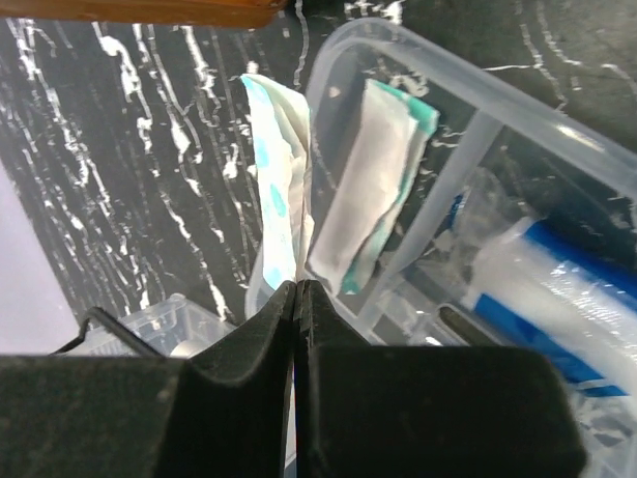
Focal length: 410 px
camera to the spot at x=518, y=147 distance pls
Report lengths in mm. A rough figure will do. Spell it out.

one hundred twenty-six millimetres

For this image, is the camera closer to the spot at x=349, y=24 or not, when compared with the spot at x=94, y=161? (yes/no)

yes

How far off is the spot at x=238, y=305 from whoever took this picture? Report lengths in mm. A rough figure will do. Spell it out.

two hundred sixty-two millimetres

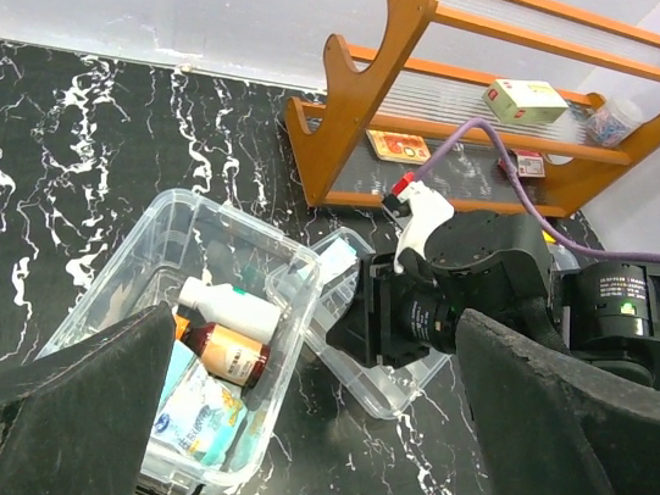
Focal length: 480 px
camera to the spot at x=399, y=426 distance pls
Report lengths in mm. A rough figure will do. Spell it out.

five hundred thirteen millimetres

For this image, is the camera closer to the spot at x=112, y=320 or not, when compared with the spot at x=251, y=133? (yes/no)

yes

How far off is the spot at x=244, y=173 from whoever took this picture? Report lengths in mm. A rough figure will do. Spell it out.

six hundred thirty-four millimetres

